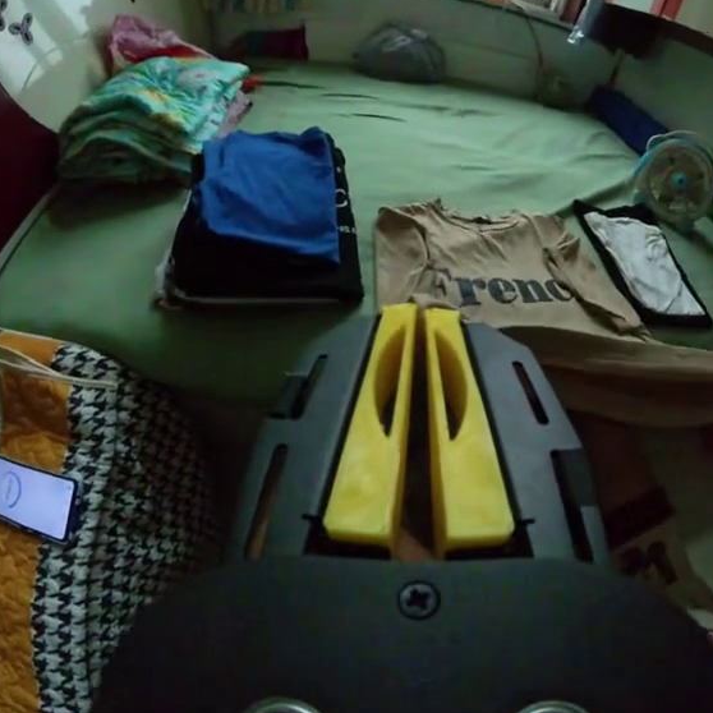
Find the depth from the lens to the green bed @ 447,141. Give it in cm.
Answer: 106.8 centimetres
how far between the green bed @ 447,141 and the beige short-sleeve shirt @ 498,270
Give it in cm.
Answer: 65.1 centimetres
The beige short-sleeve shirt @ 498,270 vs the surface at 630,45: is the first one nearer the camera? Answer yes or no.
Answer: Yes
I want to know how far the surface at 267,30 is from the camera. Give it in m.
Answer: 1.433 metres
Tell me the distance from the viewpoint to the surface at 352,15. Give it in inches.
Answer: 53.4 inches
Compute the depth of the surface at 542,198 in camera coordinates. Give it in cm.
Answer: 89.7 centimetres
